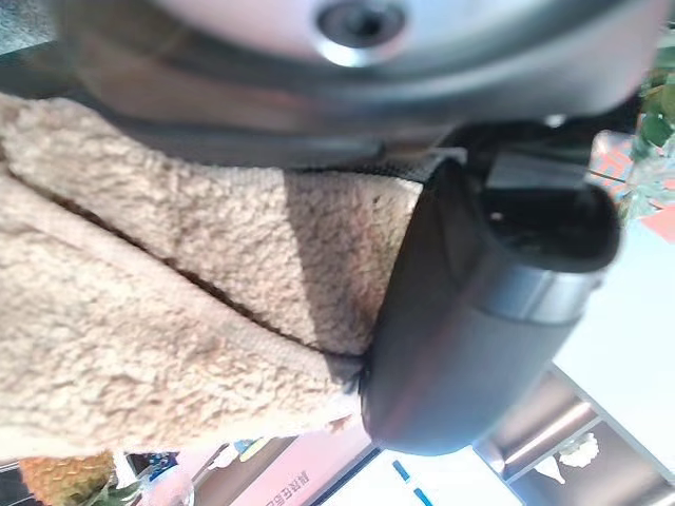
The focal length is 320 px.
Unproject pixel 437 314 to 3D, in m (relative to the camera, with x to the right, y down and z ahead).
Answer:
(0.016, 0.009, 0.062)

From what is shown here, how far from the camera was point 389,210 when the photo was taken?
95 millimetres

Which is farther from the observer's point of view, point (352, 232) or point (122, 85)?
point (352, 232)

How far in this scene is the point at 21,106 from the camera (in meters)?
0.08

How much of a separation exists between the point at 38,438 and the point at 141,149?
0.251 ft

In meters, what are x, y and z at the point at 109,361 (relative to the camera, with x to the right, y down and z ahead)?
(-0.065, 0.025, 0.085)

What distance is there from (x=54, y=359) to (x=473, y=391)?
0.10 meters

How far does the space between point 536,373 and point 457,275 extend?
0.03 meters

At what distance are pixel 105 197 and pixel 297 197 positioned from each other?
1.94 inches

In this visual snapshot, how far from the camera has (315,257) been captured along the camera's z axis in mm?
91

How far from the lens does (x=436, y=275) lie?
0.203 ft

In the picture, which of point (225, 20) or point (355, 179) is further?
point (355, 179)

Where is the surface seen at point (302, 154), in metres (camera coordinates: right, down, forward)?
(-0.012, -0.025, 0.071)

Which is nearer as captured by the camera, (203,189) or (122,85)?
(122,85)

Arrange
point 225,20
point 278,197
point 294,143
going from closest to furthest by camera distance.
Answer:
point 225,20 < point 294,143 < point 278,197

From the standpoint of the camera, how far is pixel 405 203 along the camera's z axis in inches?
3.77

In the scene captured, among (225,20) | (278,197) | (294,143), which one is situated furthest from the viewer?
(278,197)

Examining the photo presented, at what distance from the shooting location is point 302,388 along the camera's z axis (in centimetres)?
8.6

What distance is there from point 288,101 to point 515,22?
1.34 inches

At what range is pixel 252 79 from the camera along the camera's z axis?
0.165 feet

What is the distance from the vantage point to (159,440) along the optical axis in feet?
0.27

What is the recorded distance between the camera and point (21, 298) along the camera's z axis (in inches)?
3.03

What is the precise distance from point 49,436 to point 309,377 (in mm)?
65
